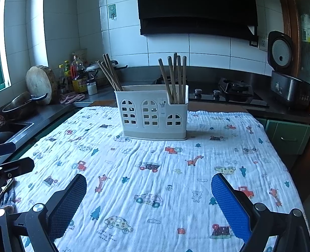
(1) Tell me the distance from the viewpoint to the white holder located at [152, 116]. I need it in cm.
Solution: It's 41.0 cm away.
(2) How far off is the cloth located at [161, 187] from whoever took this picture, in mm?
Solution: Its depth is about 287 mm.
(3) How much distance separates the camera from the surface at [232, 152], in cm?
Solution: Somewhere near 37.1 cm.
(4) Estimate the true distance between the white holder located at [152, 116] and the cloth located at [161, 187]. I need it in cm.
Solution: Close to 19.1 cm.
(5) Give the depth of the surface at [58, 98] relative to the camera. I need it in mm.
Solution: It's roughly 915 mm from the lens.
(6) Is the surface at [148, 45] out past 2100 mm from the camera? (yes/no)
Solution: no
